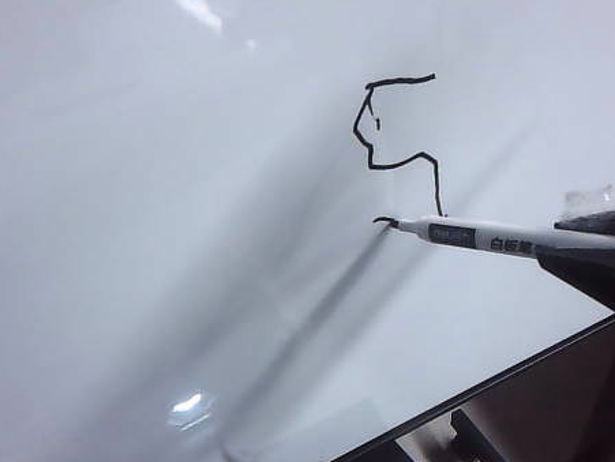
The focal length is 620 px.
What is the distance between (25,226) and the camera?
0.825ft

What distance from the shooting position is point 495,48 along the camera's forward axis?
0.318 m

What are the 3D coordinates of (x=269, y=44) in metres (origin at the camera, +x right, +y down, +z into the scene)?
(-0.016, -0.077, 0.257)

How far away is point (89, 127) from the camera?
241 mm

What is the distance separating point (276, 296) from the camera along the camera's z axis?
343 millimetres

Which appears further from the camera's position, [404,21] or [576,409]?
[576,409]

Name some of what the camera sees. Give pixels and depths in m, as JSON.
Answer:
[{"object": "marker pen", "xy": [502, 240], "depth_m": 0.295}]

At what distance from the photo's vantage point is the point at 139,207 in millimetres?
271

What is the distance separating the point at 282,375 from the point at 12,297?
0.572ft

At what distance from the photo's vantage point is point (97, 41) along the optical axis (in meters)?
0.226

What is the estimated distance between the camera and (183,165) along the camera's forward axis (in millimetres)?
269

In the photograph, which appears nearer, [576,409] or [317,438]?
[317,438]

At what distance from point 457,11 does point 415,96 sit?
0.043 metres

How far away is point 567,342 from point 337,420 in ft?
0.817

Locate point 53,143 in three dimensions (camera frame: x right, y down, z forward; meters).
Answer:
(-0.095, -0.033, 0.238)

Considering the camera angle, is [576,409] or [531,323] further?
[576,409]

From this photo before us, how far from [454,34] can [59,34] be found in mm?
178

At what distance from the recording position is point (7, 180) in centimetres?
23.8
